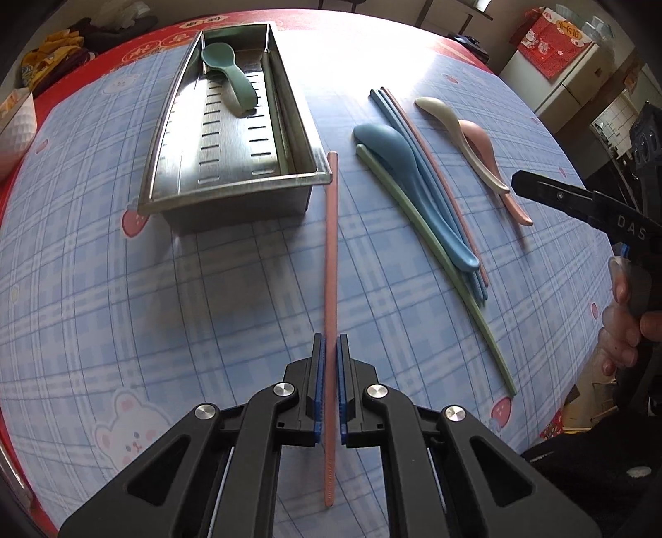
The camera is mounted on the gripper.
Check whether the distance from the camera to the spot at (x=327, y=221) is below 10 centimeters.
no
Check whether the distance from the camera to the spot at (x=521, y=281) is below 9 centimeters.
no
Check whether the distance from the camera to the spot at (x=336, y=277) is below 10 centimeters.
no
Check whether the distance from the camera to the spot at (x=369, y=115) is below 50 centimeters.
yes
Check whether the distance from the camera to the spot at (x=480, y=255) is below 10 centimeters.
no
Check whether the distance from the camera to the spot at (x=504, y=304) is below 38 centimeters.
yes
